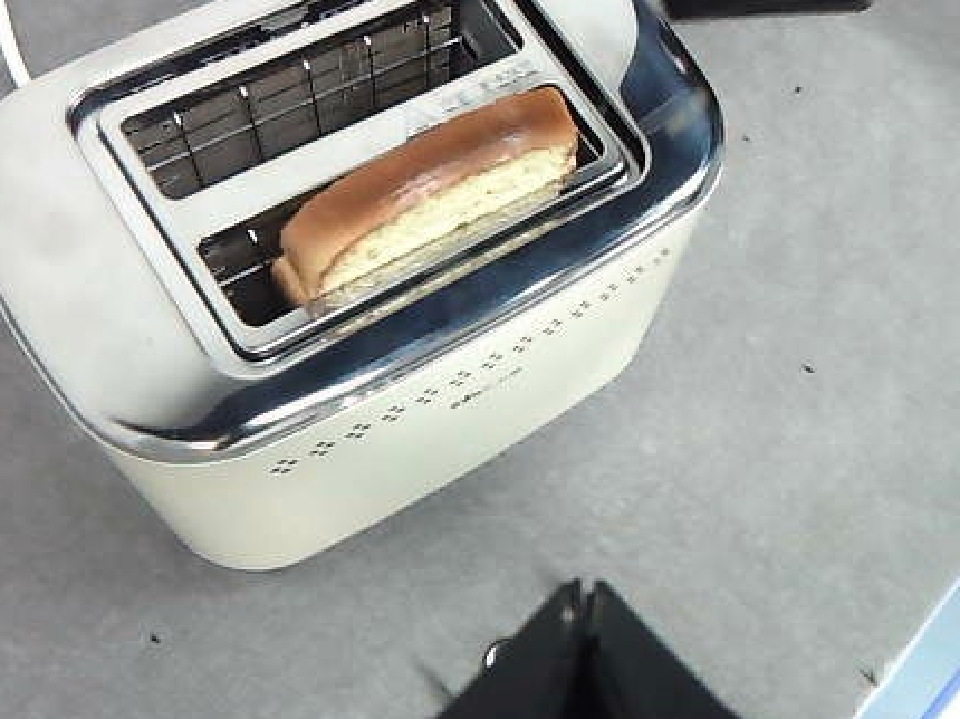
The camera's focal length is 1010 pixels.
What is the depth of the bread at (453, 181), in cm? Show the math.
Real size ~ 11.2 cm
Endpoints: (272, 274), (572, 121)
Apparent size = sqrt((572 - 272)**2 + (274 - 121)**2) = 337 px
Depth = focal length * real size / apparent size = 1010 * 11.2 / 337 = 33.6 cm
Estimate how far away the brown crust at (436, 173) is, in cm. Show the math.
Real size ~ 11.2 cm
Endpoints: (276, 266), (564, 100)
Apparent size = sqrt((564 - 276)**2 + (266 - 100)**2) = 332 px
Depth = focal length * real size / apparent size = 1010 * 11.2 / 332 = 34.1 cm
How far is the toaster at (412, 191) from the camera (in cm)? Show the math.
Real size ~ 25.1 cm
Endpoints: (47, 383), (684, 50)
Apparent size = sqrt((684 - 47)**2 + (383 - 50)**2) = 719 px
Depth = focal length * real size / apparent size = 1010 * 25.1 / 719 = 35.3 cm
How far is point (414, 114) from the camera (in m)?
0.365
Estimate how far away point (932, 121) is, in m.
0.631
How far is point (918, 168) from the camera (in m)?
0.616
